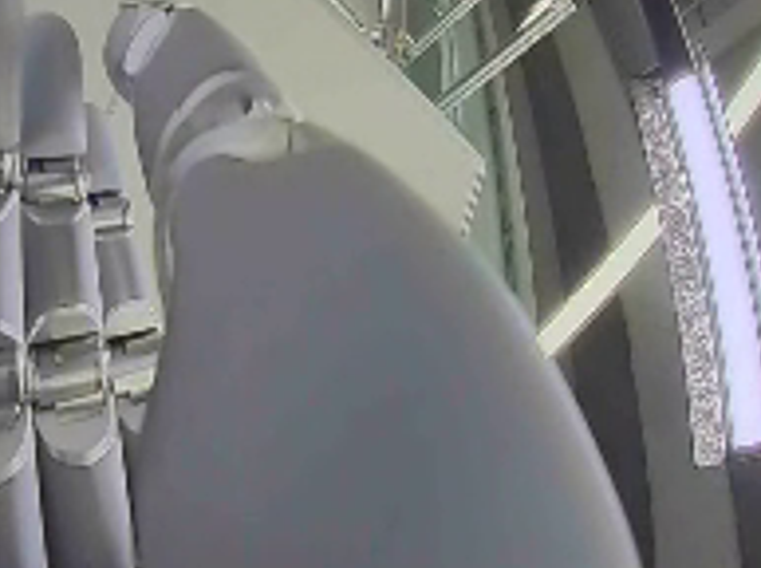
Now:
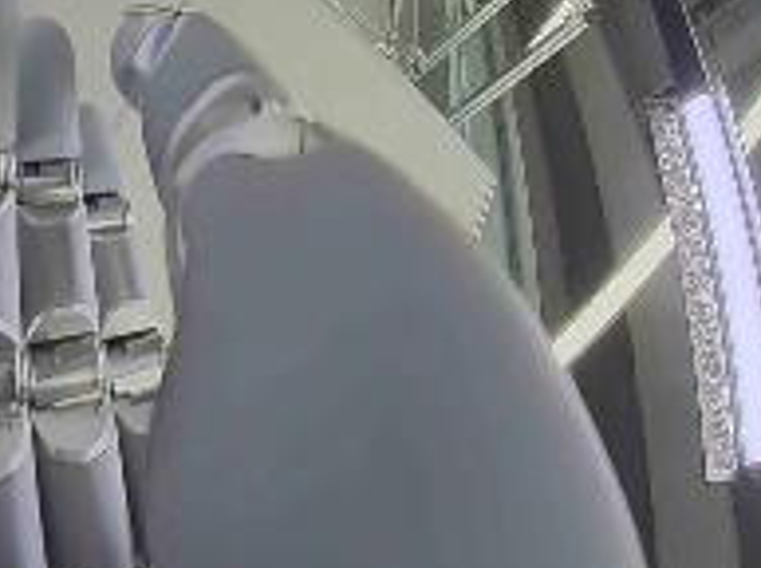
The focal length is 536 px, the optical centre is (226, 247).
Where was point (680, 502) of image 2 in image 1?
[675, 483]
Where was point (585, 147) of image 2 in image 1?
[577, 129]
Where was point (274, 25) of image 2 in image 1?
[259, 17]
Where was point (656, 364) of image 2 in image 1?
[649, 345]
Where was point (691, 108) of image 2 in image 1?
[676, 89]
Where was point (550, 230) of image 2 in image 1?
[542, 211]
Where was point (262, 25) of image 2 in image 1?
[247, 17]
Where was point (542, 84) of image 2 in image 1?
[533, 65]
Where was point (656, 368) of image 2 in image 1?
[649, 349]
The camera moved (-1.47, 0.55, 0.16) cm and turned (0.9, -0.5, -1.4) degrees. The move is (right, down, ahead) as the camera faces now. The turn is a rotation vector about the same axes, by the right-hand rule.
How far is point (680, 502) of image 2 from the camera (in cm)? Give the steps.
Match in image 1: (675, 483)
Lens distortion: too large to triangulate
Estimated depth ≈ 158.1 cm
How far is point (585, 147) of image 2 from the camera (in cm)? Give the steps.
Match in image 1: (577, 129)
Lens distortion: too large to triangulate
Estimated depth ≈ 250.0 cm
